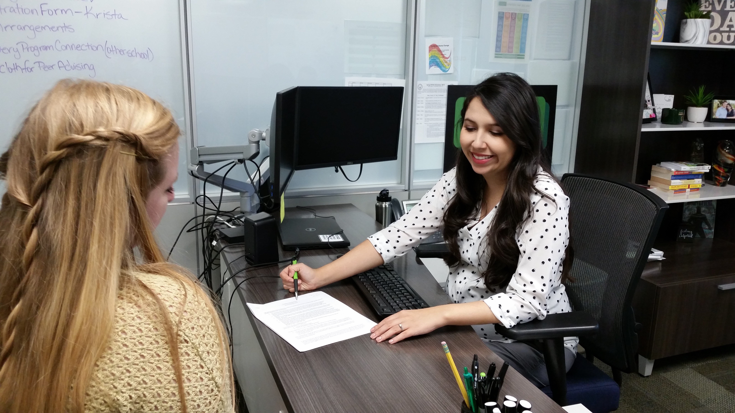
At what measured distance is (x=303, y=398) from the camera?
0.97m

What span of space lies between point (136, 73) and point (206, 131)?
359 millimetres

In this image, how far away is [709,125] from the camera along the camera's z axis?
8.99ft

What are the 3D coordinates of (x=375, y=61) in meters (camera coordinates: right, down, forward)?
(0.04, -0.70, 2.57)

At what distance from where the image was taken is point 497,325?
4.34 ft

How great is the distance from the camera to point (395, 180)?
2.78 metres

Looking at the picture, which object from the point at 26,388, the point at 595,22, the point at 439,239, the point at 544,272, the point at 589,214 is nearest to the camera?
the point at 26,388

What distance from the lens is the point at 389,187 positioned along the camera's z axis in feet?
9.00

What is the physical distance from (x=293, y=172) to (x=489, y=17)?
1348 millimetres

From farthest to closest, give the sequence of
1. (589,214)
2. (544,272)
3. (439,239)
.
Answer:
(439,239) > (589,214) > (544,272)

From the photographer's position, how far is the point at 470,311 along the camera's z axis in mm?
1279

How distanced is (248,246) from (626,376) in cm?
191

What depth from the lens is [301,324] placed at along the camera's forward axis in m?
1.27

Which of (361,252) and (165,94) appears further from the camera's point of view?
(165,94)

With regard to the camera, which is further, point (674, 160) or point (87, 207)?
point (674, 160)

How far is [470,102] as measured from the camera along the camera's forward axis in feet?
5.04

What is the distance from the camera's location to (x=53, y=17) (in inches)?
79.8

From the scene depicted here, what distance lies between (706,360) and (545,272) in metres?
1.85

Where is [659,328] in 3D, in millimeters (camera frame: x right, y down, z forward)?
(1309, 548, 2385)

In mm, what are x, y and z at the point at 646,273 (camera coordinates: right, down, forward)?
(1292, 309, 2461)

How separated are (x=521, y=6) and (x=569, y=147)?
83 cm

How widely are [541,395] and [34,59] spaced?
213cm

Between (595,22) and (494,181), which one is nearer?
(494,181)
